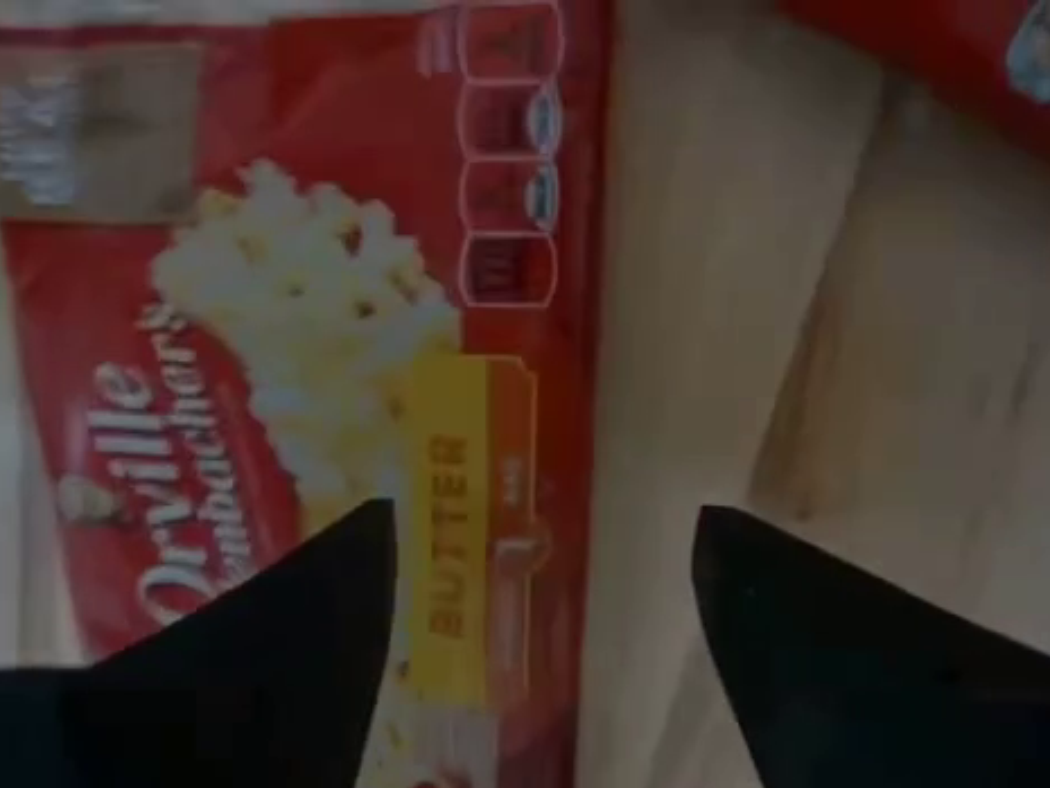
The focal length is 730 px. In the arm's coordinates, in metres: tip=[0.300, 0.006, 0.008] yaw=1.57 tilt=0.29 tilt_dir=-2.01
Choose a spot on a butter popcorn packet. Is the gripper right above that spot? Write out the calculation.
Butter popcorn packet: at (303, 360)
Going straight down, the gripper lands at: (572, 513)
Offset right in the picture ~ -0.044 m
Offset up in the picture ~ 0.025 m
Picture right, in the arm's axes = (cos(yaw), sin(yaw)) = (cos(1.57), sin(1.57)) = (0.001, 1.000)
Picture up, in the arm's axes = (-sin(yaw), cos(yaw)) = (-1.000, 0.001)
Move = offset right * picture right + offset up * picture up = -0.044 * (0.001, 1.000) + 0.025 * (-1.000, 0.001) = (-0.025, -0.044) m
Goal = tip + move = (0.300, 0.006) + (-0.025, -0.044) = (0.275, -0.038) m
Length of the move = sqrt((-0.025)**2 + (-0.044)**2) = 0.051 m
Lined up (within 0.02 m)? 0.051 >= 0.02, so no
